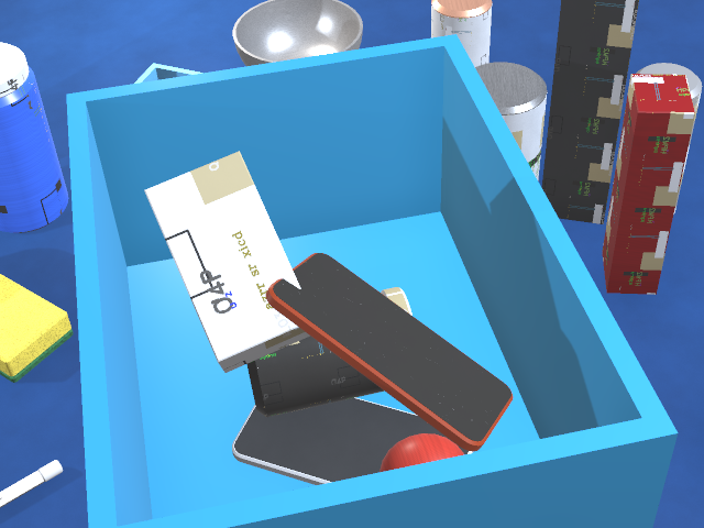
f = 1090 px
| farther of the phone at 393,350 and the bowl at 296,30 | The bowl. |
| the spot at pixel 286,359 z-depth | 28.9 inches. |
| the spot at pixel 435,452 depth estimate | 26.5 inches. |
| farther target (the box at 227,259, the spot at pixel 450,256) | The spot at pixel 450,256. |
